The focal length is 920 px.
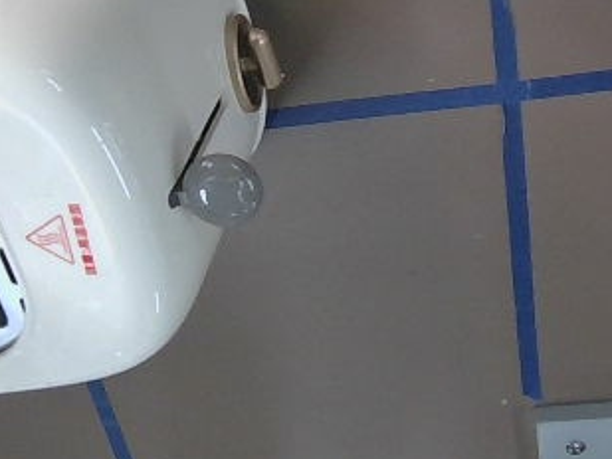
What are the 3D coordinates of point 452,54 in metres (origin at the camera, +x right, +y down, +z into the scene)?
(0.064, -0.077, 0.396)

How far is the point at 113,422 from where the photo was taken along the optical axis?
0.546 metres

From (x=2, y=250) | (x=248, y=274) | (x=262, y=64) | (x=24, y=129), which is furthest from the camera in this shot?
(x=248, y=274)

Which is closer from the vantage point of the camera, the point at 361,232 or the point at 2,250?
the point at 2,250

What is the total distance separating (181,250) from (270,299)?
196mm

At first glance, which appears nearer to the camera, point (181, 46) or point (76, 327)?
point (76, 327)

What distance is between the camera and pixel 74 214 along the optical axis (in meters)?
0.267

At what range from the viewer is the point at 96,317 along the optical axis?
0.946 feet

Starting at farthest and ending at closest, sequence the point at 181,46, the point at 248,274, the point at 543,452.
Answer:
the point at 543,452 > the point at 248,274 > the point at 181,46

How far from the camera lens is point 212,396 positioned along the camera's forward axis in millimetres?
525

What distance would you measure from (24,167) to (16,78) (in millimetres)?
25

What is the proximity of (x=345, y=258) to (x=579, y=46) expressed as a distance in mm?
155

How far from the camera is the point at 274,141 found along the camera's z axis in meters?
0.431

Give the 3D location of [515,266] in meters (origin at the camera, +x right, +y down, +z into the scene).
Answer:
(0.105, 0.018, 0.452)

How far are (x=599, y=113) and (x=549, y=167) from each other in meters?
0.034

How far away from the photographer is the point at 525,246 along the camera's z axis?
445 millimetres

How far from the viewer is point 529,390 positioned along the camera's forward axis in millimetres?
496

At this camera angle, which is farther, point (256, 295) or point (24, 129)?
point (256, 295)

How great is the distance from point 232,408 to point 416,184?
0.181m

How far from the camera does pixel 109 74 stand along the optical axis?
0.271 m

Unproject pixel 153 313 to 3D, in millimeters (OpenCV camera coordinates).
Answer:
(-47, 26, 289)

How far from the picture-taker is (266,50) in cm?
35.9

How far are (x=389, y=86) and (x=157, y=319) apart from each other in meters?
0.171
